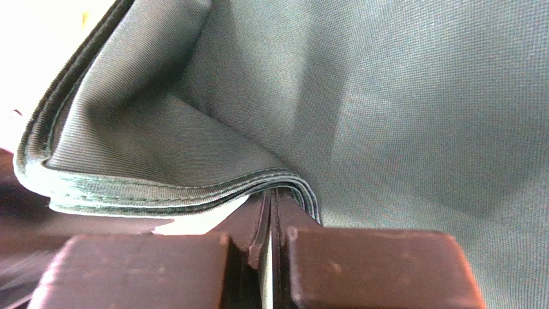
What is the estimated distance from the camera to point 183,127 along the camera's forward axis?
125mm

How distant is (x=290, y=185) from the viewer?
12.6 cm

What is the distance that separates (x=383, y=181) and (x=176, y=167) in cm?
8.2

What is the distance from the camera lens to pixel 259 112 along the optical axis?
0.429ft

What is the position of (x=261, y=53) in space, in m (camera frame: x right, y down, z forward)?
(-0.004, -0.043, 0.120)

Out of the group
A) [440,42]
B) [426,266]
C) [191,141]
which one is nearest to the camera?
[426,266]

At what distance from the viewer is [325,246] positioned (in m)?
0.033

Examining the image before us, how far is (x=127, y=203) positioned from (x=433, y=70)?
10.9cm

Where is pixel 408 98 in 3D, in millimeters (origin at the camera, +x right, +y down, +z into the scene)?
(45, -18, 90)

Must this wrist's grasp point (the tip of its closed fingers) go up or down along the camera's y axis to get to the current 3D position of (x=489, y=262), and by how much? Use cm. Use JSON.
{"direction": "down", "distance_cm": 2.0}

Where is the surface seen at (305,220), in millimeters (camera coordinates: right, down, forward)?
(11, 22, 88)

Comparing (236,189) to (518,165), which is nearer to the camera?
(518,165)

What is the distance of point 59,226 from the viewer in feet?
0.430

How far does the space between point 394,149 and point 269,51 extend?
0.064m

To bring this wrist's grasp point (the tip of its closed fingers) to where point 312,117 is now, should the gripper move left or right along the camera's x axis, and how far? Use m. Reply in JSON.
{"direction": "right", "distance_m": 0.018}

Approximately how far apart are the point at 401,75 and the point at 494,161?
38 millimetres

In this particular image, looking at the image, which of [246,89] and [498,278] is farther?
[246,89]

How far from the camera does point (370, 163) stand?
10.8cm

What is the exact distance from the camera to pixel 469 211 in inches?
3.62

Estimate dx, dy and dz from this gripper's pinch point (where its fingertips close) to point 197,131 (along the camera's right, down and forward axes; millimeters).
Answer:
(-33, -28, -22)

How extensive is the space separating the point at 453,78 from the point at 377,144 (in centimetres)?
3.2

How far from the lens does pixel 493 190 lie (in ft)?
0.280

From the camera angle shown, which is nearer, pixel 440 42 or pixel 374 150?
pixel 440 42

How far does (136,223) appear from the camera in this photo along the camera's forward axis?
14.9 centimetres

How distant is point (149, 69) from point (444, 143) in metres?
0.113

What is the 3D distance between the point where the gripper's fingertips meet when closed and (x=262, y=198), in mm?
38

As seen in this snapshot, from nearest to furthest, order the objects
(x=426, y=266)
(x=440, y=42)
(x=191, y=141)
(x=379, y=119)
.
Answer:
(x=426, y=266) < (x=440, y=42) < (x=379, y=119) < (x=191, y=141)
